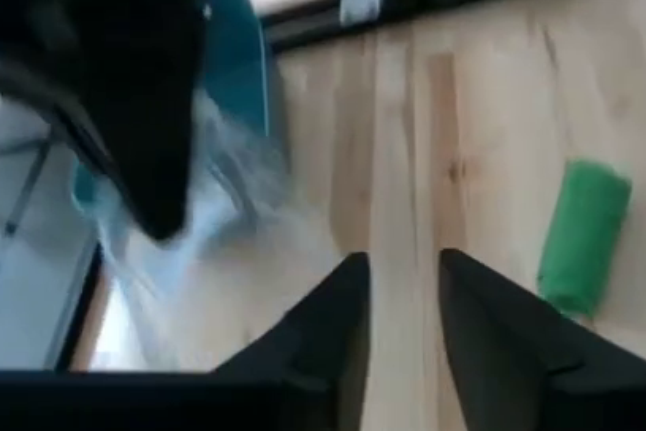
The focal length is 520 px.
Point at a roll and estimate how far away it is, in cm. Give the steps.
Location: (583, 235)
Edge pixels: (548, 230), (615, 249)
Span in the image = √((615 − 548)² + (249 − 230)²) = 70 px
True span ≈ 4.9 cm
Distance = focal length × true span ÷ span in the image = 520 × 4.9 ÷ 70 = 36.4 cm
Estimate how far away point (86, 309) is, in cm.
55.0
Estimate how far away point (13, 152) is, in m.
2.280
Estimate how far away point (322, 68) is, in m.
0.625
